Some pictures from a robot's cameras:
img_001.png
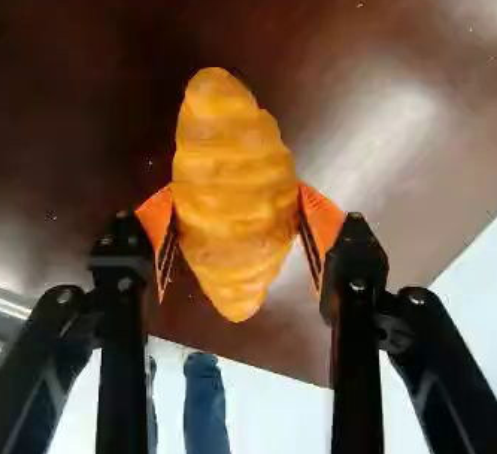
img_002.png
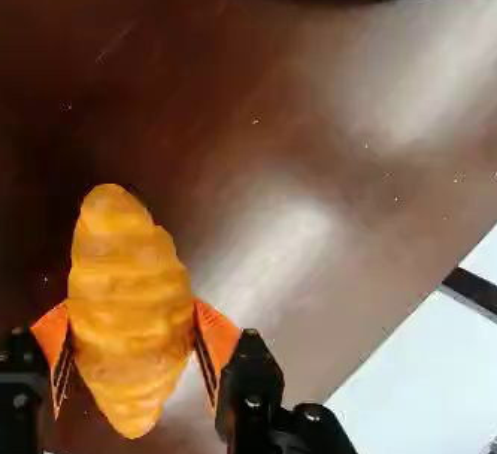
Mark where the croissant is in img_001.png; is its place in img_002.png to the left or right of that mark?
Left

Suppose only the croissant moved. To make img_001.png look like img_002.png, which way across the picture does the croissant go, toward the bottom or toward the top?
Toward the bottom

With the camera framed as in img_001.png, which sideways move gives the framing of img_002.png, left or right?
Right

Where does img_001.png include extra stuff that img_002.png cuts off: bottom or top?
Bottom

